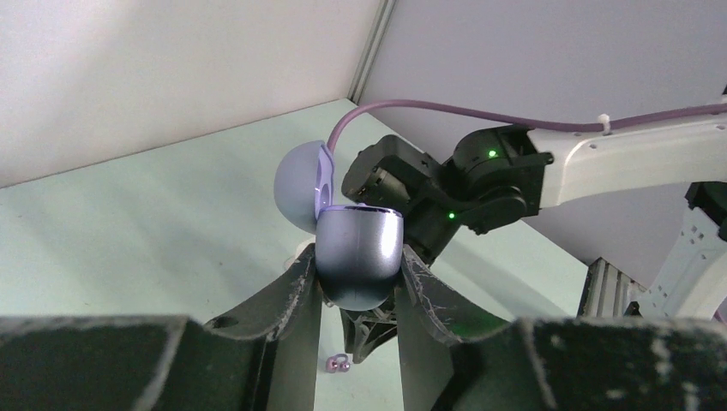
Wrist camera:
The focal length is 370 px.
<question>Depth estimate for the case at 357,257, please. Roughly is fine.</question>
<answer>12 cm</answer>
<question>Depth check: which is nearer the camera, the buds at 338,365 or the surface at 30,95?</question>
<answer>the buds at 338,365</answer>
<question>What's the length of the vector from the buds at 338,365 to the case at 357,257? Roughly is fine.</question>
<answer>7 cm</answer>
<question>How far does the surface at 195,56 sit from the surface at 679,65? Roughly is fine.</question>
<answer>81 cm</answer>
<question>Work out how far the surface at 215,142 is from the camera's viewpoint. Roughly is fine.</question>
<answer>66 cm</answer>
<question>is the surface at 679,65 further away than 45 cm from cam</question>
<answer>yes</answer>
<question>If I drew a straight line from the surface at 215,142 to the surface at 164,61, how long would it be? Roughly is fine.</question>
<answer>16 cm</answer>
